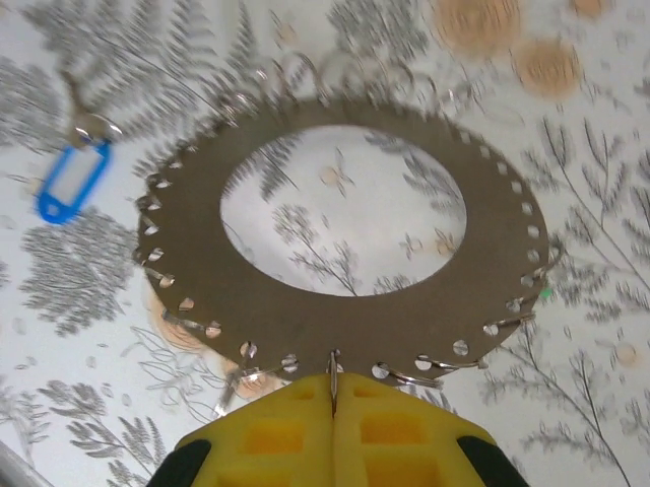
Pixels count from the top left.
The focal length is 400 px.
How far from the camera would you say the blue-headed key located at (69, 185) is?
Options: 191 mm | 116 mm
191 mm
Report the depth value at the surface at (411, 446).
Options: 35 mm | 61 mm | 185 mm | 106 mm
61 mm
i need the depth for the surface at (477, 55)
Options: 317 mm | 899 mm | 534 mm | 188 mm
188 mm
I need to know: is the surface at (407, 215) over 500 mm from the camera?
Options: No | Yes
No
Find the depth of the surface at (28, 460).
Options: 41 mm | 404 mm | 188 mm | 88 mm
188 mm
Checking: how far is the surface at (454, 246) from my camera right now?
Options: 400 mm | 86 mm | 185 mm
185 mm
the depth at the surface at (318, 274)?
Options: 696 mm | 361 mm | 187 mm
187 mm
